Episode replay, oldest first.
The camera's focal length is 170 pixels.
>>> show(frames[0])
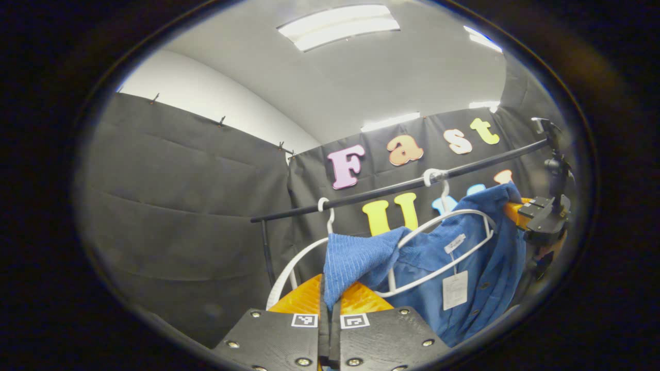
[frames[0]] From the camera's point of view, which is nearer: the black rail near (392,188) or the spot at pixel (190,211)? black rail near (392,188)
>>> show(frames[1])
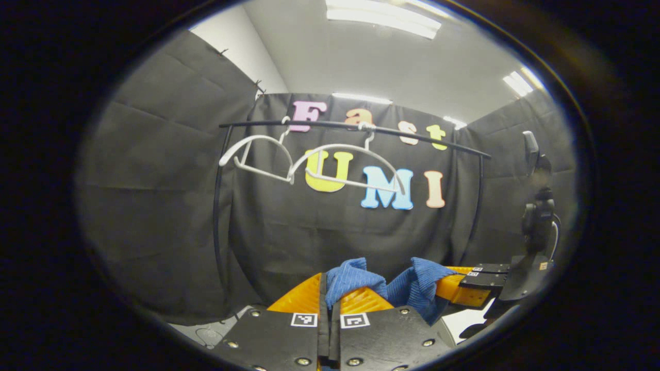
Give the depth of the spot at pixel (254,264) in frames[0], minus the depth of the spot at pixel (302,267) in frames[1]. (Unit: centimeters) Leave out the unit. -16
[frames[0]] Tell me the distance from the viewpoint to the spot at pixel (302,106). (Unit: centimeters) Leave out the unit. 235
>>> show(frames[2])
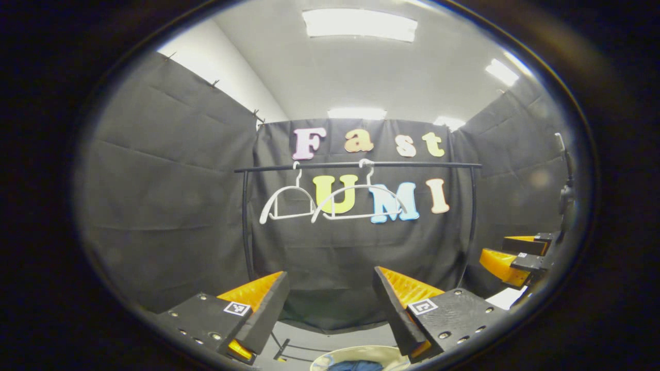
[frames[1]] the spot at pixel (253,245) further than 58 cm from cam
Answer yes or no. Yes.
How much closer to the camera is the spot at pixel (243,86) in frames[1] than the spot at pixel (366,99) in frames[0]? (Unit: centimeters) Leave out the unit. 116
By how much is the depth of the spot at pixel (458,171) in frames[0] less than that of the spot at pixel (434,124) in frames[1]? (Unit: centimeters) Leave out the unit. 87
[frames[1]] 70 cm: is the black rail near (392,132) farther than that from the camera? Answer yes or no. No.
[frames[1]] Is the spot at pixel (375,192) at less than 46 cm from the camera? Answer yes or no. No.
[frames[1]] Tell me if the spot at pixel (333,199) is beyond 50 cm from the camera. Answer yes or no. Yes.
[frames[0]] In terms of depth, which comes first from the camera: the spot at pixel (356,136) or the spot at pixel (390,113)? spot at pixel (356,136)
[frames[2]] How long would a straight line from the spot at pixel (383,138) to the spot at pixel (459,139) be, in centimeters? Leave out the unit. 73
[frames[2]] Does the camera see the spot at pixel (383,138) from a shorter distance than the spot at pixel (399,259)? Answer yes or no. No.
